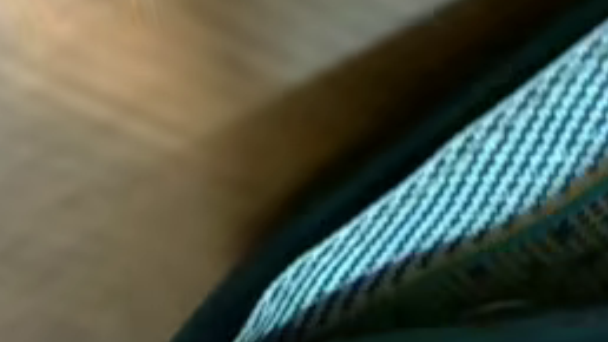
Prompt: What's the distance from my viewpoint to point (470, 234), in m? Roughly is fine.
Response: 0.09

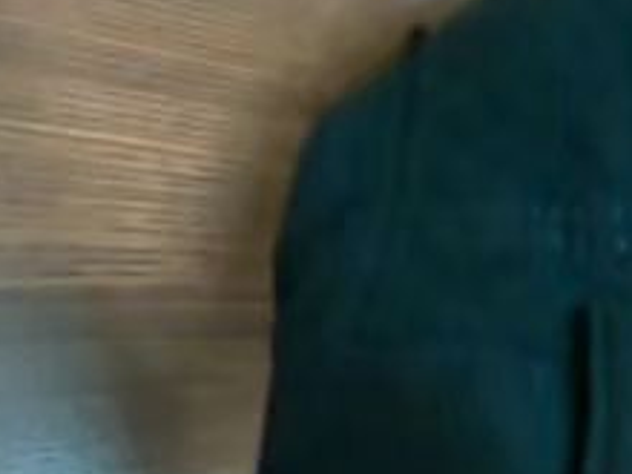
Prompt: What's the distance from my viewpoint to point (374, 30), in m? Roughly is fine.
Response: 0.31

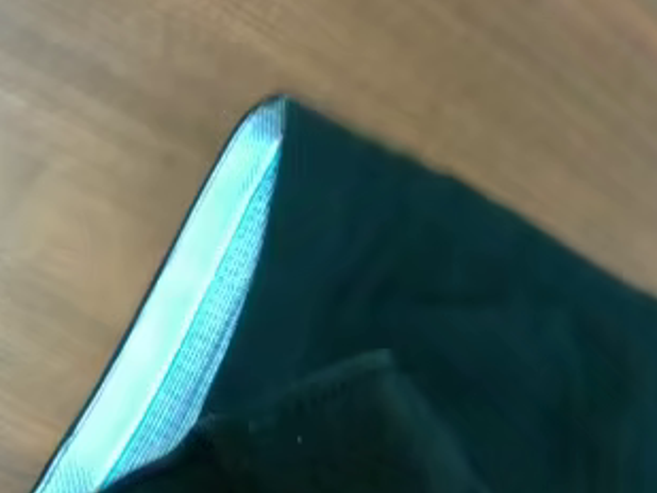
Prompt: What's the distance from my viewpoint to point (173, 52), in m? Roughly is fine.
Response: 0.30

